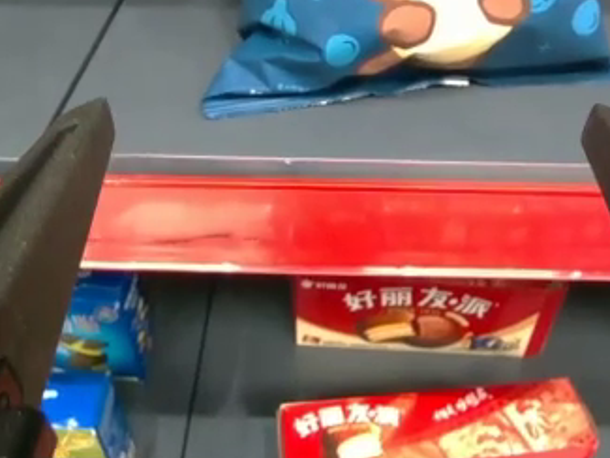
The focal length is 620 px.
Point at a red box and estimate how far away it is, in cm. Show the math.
Location: (455, 316)
Edges: (294, 313), (552, 319)
Size in the image = √((552 - 294)² + (319 - 313)²) = 258 px
True size ≈ 25.6 cm
Distance from the camera = focal length × true size / size in the image = 620 × 25.6 / 258 = 61.5 cm
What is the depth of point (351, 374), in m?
0.62
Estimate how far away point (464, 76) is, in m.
0.31
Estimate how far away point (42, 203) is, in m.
0.09
